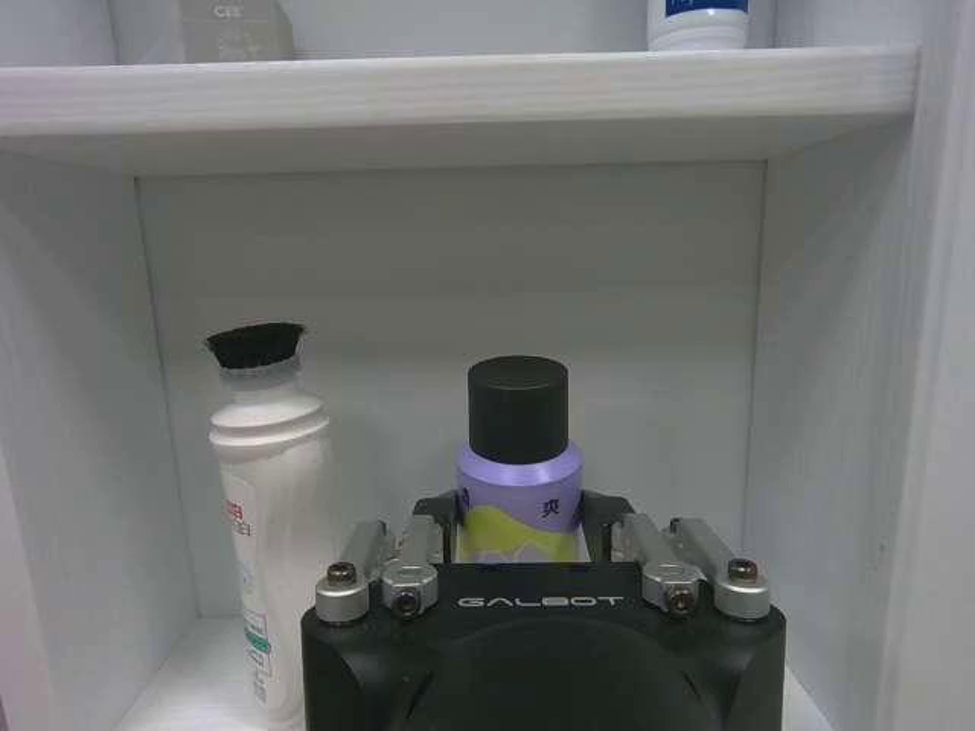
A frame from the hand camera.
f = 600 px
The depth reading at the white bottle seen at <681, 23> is 0.213 metres.
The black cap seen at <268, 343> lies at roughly 0.200 metres from the camera.
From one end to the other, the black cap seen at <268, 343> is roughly 0.028 metres.
